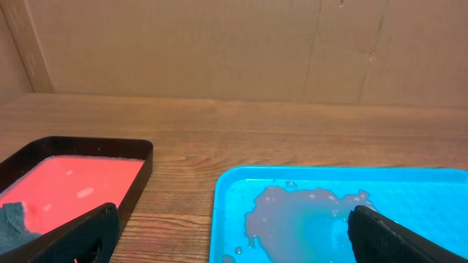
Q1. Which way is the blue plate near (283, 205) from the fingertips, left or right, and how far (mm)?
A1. Just about 64mm right.

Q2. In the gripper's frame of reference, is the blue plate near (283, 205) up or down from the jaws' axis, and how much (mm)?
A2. It's 152mm down in the gripper's frame.

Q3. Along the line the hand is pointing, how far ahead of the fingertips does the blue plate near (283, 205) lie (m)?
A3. About 0.167m along the axis.

